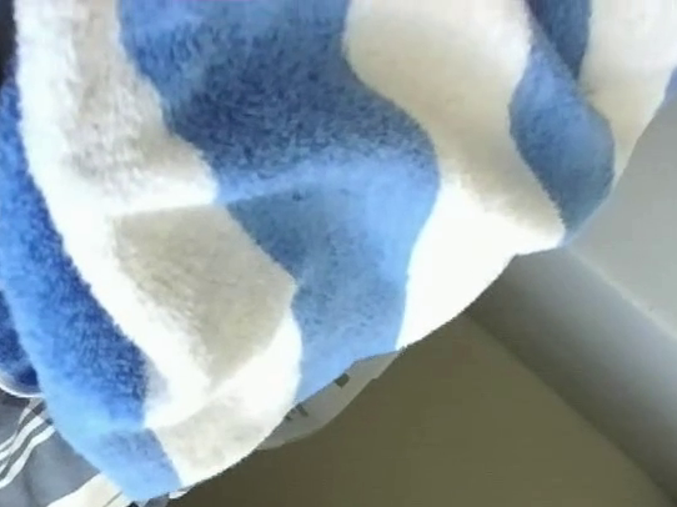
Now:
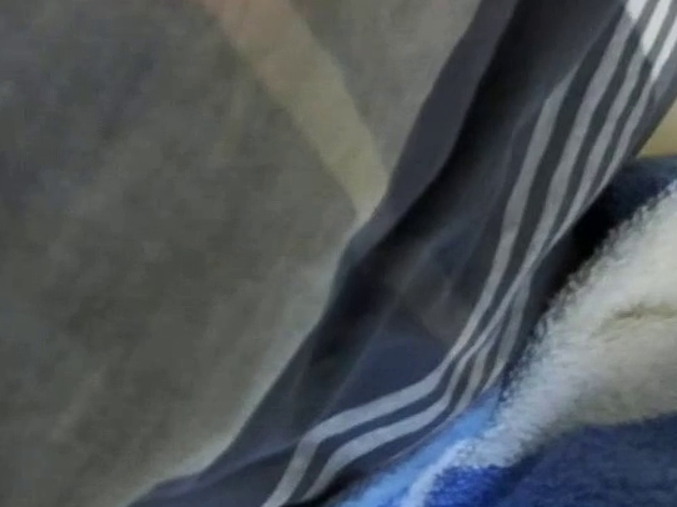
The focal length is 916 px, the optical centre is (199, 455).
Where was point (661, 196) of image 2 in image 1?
out of view
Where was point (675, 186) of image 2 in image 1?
out of view
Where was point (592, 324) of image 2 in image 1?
out of view
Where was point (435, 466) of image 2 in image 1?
out of view
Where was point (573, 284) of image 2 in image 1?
out of view
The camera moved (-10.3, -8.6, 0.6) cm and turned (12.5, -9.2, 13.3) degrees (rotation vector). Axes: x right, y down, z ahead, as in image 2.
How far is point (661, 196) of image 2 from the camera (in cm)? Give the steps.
In image 1: out of view, so can't triangulate
Depth ≈ 21.7 cm
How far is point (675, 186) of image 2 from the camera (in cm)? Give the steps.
In image 1: out of view, so can't triangulate
Depth ≈ 21.8 cm
